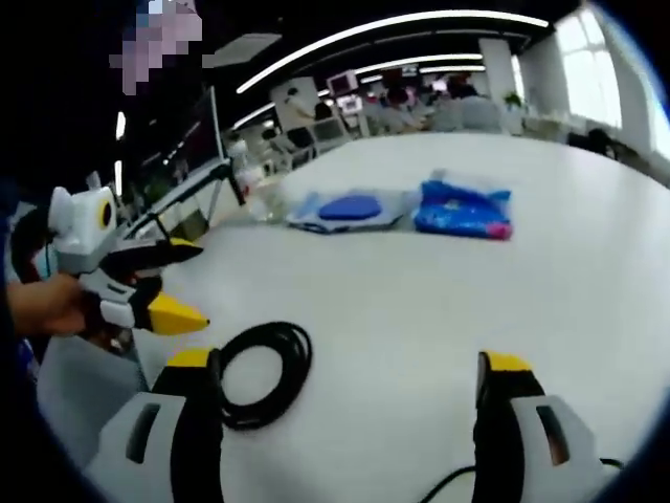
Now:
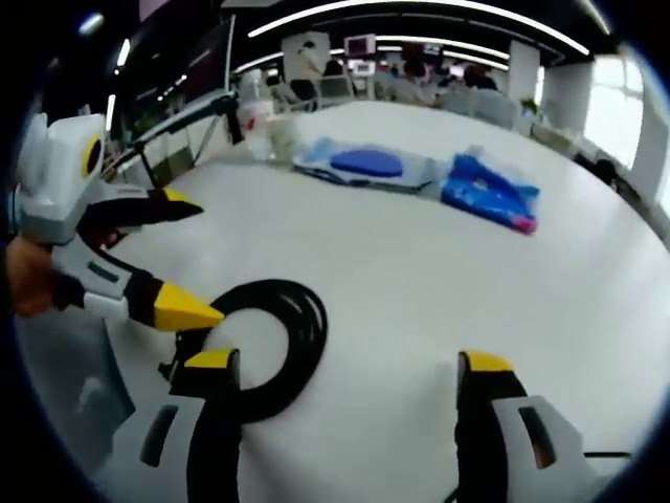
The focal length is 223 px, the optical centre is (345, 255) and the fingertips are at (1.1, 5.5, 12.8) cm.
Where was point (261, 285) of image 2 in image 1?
[263, 327]
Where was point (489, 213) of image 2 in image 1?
[461, 230]
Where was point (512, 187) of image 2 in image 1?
[483, 197]
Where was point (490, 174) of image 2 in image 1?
[459, 192]
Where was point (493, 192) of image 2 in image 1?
[466, 208]
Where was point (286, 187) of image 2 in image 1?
[282, 243]
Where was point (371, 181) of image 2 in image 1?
[350, 226]
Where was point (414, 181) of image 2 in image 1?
[388, 218]
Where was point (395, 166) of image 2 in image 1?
[372, 206]
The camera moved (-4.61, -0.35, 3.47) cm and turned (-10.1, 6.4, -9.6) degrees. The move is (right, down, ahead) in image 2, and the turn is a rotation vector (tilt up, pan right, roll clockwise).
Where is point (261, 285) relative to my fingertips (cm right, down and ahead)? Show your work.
Same point in image 1: (263, 327)
Lens distortion: too large to triangulate
Estimated depth ≈ 16.6 cm
Right of the camera ≈ -6.6 cm
Down from the camera ≈ 2.3 cm
From the fingertips = (right, down, depth) − fingertips = (-6.6, 2.3, 16.6) − (1.1, 5.5, 12.8) = (-7.7, -3.2, 3.8) cm
Would the fingertips close on that exact spot? no
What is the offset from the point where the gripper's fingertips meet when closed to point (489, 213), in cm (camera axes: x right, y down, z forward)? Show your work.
Same point in image 1: (461, 230)
Lens distortion: too large to triangulate
Estimated depth ≈ 21.6 cm
Right of the camera ≈ 16.7 cm
Down from the camera ≈ -4.9 cm
From the fingertips = (right, down, depth) − fingertips = (16.7, -4.9, 21.6) − (1.1, 5.5, 12.8) = (15.6, -10.4, 8.8) cm
Would the fingertips close on that exact spot? no
